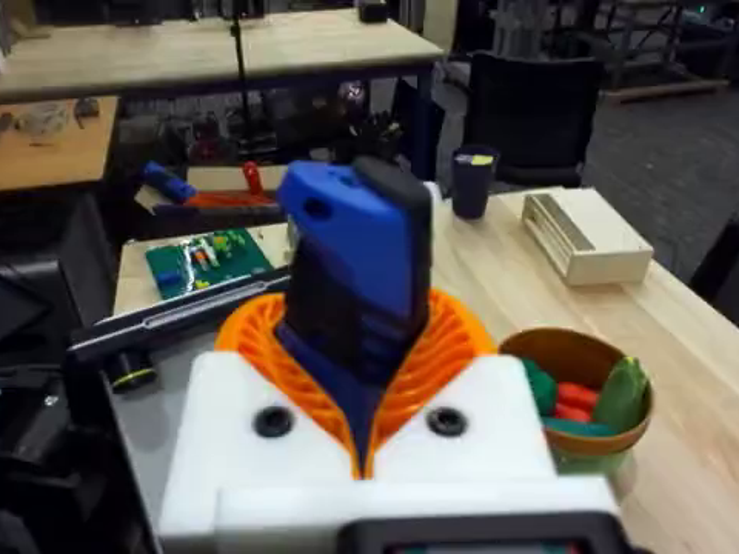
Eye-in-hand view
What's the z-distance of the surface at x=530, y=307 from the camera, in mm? 815 millimetres.
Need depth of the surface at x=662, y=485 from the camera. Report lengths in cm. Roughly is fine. 57 centimetres.
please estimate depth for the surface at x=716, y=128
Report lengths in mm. 3720 millimetres.
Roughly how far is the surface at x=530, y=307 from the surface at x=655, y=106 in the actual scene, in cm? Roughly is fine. 391 centimetres.
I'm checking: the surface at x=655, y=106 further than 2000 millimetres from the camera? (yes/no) Yes.
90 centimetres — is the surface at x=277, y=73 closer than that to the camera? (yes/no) No.
